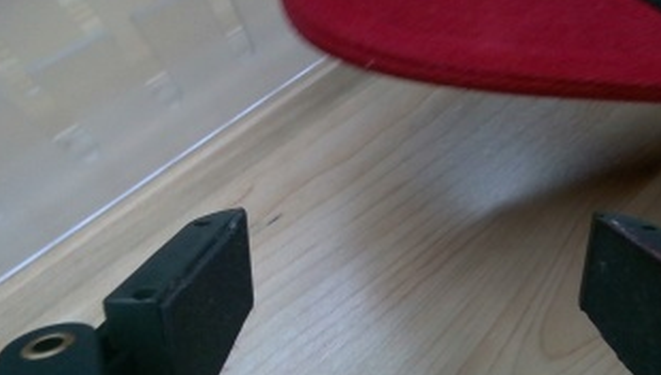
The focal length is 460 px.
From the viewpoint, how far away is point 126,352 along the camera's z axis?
67 millimetres

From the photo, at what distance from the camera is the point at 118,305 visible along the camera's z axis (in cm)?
6.5

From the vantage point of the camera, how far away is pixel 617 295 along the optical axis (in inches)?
3.23

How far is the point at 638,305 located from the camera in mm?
76

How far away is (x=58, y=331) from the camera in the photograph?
65mm

